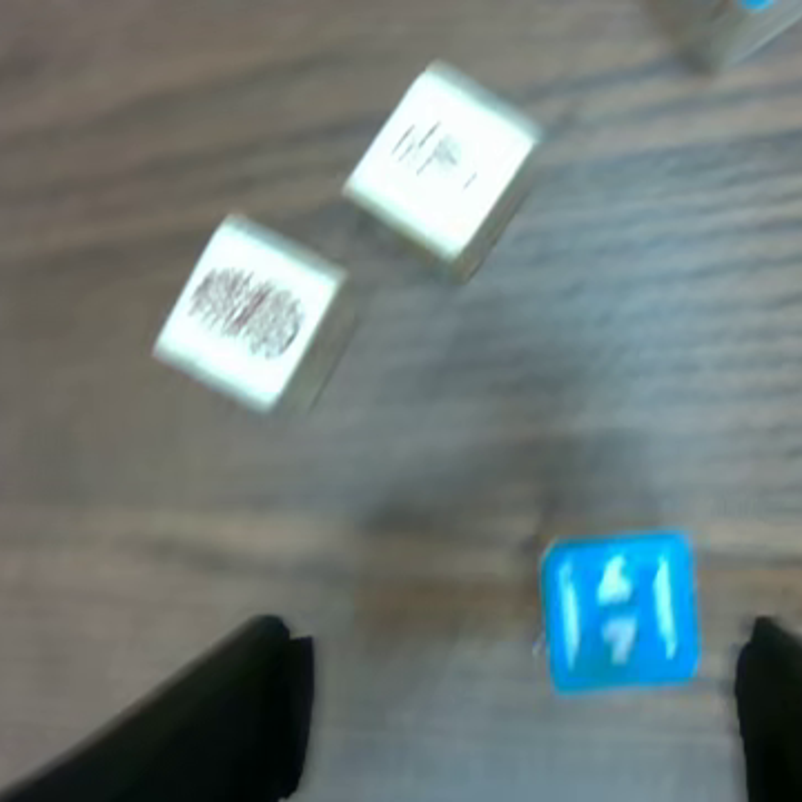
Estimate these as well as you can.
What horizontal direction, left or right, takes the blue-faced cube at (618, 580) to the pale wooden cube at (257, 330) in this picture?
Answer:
Left.
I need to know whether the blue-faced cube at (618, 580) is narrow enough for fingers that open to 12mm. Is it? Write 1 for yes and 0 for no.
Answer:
0
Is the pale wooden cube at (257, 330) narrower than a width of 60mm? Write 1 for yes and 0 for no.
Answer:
1
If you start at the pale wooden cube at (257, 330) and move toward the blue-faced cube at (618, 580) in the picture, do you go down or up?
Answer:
Down.
